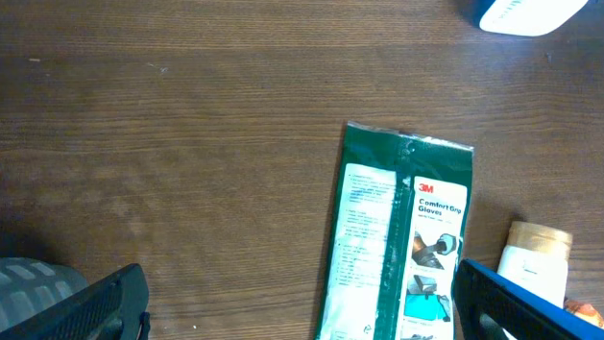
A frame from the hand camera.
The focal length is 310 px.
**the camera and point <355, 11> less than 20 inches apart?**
yes

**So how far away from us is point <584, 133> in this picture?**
It's 14.0 inches away.

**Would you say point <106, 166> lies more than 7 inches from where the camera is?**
yes

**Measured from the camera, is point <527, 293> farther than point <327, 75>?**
no

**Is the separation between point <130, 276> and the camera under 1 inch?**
no

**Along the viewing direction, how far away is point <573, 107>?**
14.1 inches from the camera.

